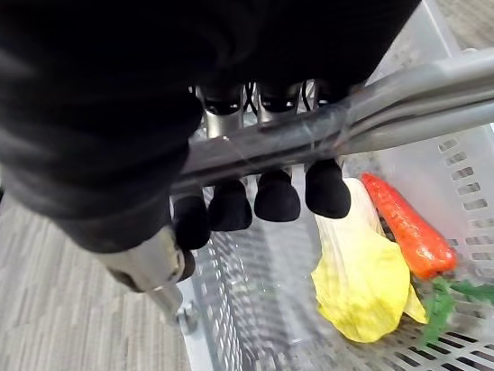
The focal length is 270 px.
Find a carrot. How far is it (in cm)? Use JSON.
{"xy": [429, 256], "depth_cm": 27.3}
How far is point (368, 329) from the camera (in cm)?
27.4
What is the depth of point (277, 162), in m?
0.100
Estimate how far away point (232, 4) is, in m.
0.046
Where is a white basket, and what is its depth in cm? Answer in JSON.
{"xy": [471, 182], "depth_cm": 23.6}
